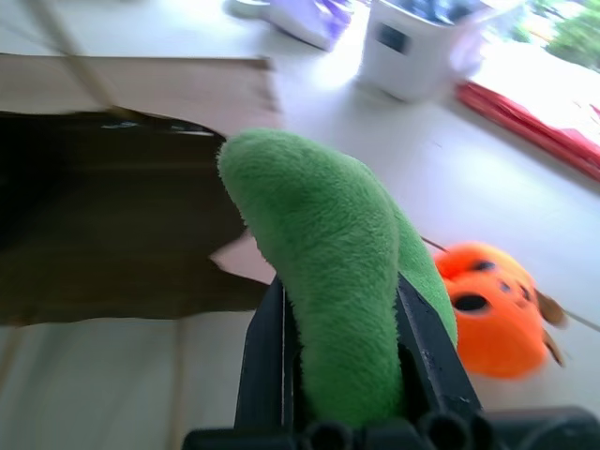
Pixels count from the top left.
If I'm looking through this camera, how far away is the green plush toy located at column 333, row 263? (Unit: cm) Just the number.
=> 6.5
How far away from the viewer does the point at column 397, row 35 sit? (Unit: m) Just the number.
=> 0.362
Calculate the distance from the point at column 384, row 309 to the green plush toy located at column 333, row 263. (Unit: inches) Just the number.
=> 0.5
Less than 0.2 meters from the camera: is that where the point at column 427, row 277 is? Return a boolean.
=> true
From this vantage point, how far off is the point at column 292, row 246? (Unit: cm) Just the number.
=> 7.1
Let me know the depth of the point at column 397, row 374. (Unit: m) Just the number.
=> 0.060
